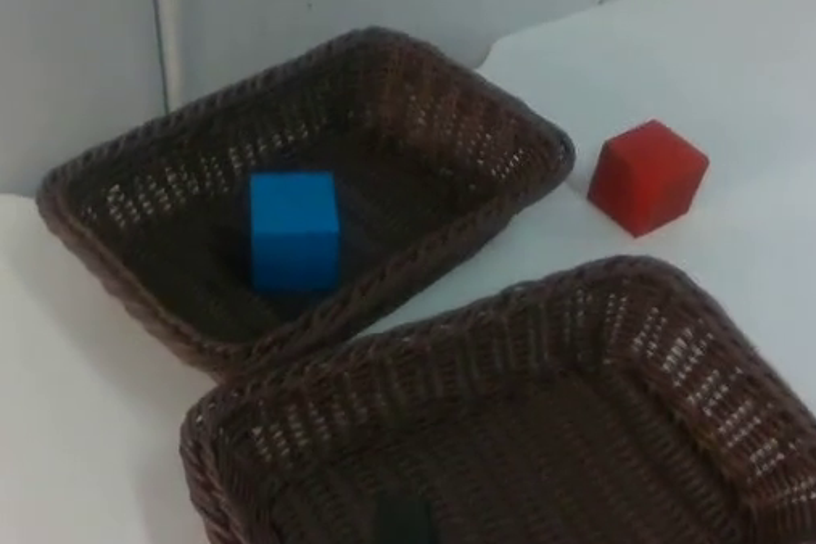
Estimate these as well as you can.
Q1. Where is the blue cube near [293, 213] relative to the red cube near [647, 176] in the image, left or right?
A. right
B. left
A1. B

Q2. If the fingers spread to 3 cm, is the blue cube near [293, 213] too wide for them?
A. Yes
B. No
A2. A

